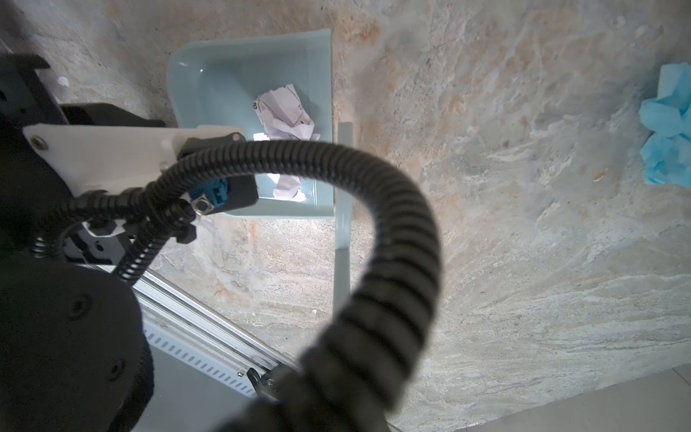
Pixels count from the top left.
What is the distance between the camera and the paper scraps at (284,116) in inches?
7.6
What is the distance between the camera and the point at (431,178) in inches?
8.4
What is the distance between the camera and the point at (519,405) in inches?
15.6
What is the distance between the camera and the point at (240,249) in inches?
10.5
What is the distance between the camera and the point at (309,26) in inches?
6.5
